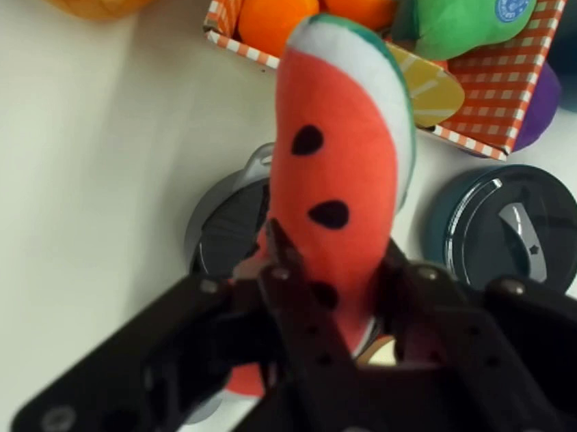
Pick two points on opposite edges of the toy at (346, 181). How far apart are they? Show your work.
Real span ≈ 3.8 cm
Opposite edges: (270, 176), (407, 185)
Apparent span = sqrt((407 - 270)^2 + (185 - 176)^2) = 137 px
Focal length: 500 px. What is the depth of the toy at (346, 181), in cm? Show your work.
Depth = focal length * real span / apparent span = 500 * 3.8 / 137 = 13.9 cm
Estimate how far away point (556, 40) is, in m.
0.348
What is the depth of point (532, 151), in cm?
39.2
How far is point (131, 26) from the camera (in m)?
0.326
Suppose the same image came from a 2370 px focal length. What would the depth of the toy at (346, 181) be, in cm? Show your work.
Depth = focal length * real span / apparent span = 2370 * 3.8 / 137 = 65.7 cm
